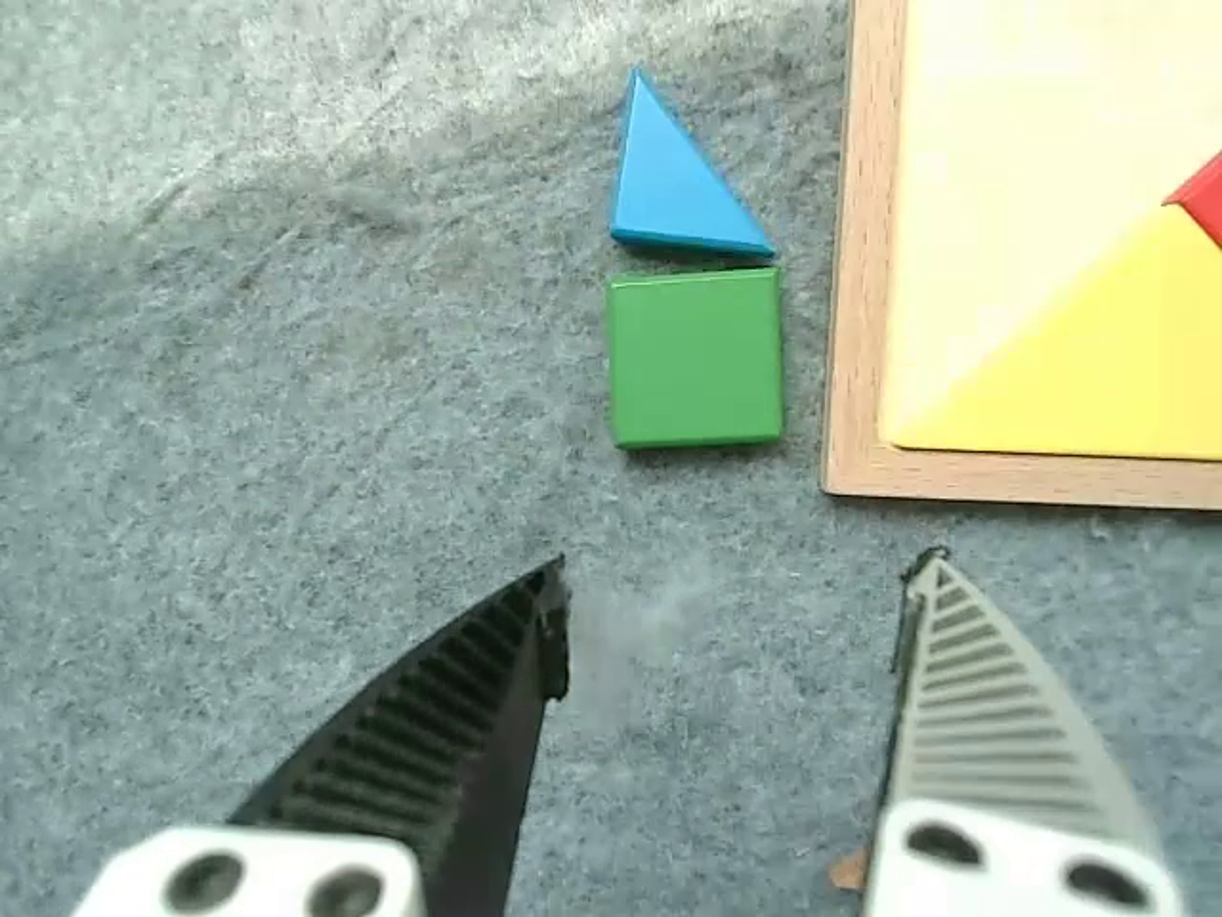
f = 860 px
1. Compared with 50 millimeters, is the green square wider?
No
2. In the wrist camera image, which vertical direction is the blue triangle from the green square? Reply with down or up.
Up
